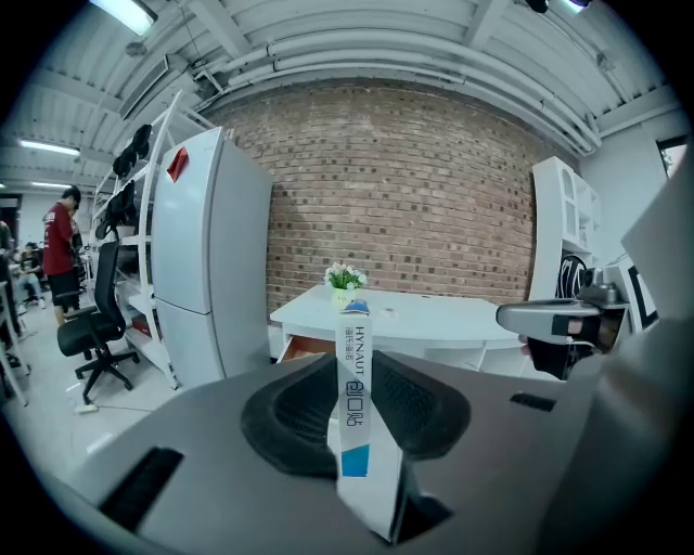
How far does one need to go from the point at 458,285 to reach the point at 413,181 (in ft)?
2.599

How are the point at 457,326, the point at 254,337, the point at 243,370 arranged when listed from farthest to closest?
the point at 254,337 → the point at 243,370 → the point at 457,326

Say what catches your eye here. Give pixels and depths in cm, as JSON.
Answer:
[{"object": "small box", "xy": [355, 358], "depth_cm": 9.8}]

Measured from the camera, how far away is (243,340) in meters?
0.869

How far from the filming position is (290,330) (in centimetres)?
60.4

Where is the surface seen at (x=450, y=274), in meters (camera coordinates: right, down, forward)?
(0.725, -0.012, 1.042)

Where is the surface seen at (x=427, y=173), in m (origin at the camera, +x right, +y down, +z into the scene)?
(0.546, -0.700, 0.943)

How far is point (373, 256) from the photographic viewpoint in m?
1.067

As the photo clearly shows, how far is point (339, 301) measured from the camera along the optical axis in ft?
2.377

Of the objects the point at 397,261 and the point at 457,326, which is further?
the point at 397,261

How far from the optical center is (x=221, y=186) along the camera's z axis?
22.52 inches

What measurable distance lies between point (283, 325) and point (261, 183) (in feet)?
2.802

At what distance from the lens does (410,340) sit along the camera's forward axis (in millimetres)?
503

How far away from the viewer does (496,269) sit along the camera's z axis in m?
1.003

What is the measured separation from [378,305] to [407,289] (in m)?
0.399

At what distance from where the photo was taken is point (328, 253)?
3.565 feet

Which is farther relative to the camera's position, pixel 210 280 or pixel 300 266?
pixel 300 266

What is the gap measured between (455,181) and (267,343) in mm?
1863
